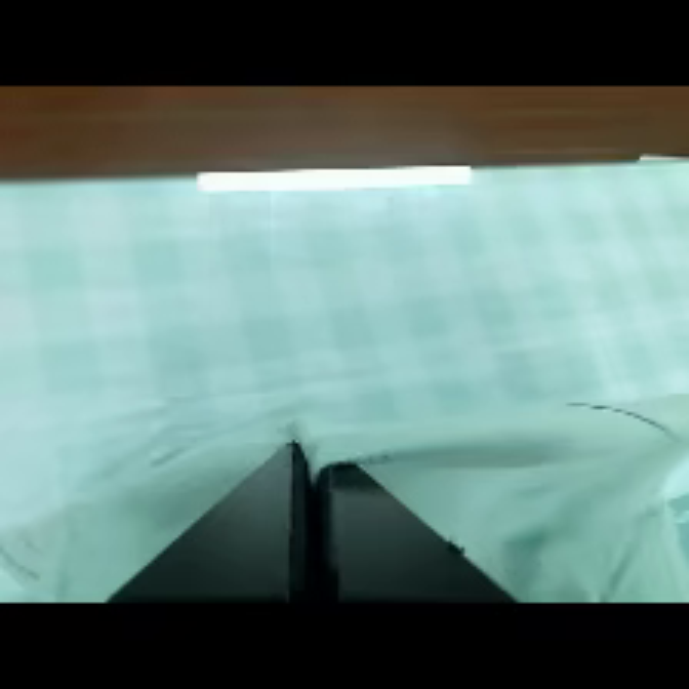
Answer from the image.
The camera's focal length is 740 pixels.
[request] Could you estimate how far the spot at 527,336 is from the camera?
[reply] The range from the camera to the spot at 527,336 is 700 millimeters.
[request] camera to the spot at 149,223 distance pls
[reply] The estimated depth of the spot at 149,223 from the camera is 602 millimeters.
[request] Tell me if the spot at 505,136 is beyond 2000 millimeters from the camera.
[reply] No.
[request] How far away does the spot at 515,269 sit from the point where this was shot?
[reply] The z-distance from the camera to the spot at 515,269 is 721 millimeters.
[request] Can you tell how far the spot at 419,330 is from the camera?
[reply] The photo places the spot at 419,330 at a depth of 657 millimeters.
